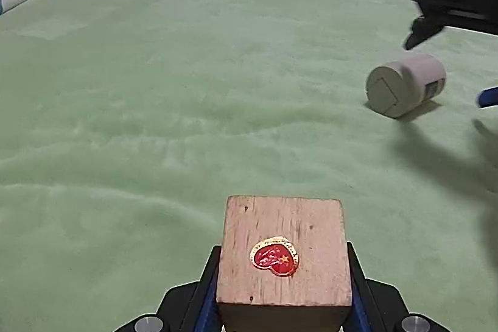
**If the left and right halves of the photo were swapped, would the part of the green plush bed cover at (172, 111) end up in the right half?
a) yes b) no**
a)

**Poking the pale grey plastic cylindrical bottle at (406, 84) so it drifts toward the square wooden block at (286, 267): left or right side, as the camera sees it?
a) left b) right**
b)

**With scissors working down from the picture's top, which of the square wooden block at (286, 267) or the pale grey plastic cylindrical bottle at (406, 84) do they reach first?
a) the pale grey plastic cylindrical bottle b) the square wooden block**
a)

**If the square wooden block at (286, 267) were put where the pale grey plastic cylindrical bottle at (406, 84) is and the pale grey plastic cylindrical bottle at (406, 84) where the square wooden block at (286, 267) is, would the pale grey plastic cylindrical bottle at (406, 84) be moving away from the camera?
a) no b) yes**
a)

**Relative to the green plush bed cover at (172, 111), is steering to the left a move away from or toward it?
a) toward b) away from**
a)

**If the pale grey plastic cylindrical bottle at (406, 84) swapped spots with whatever lies at the centre of the frame, would the centre item head right or left?
a) right b) left**
a)

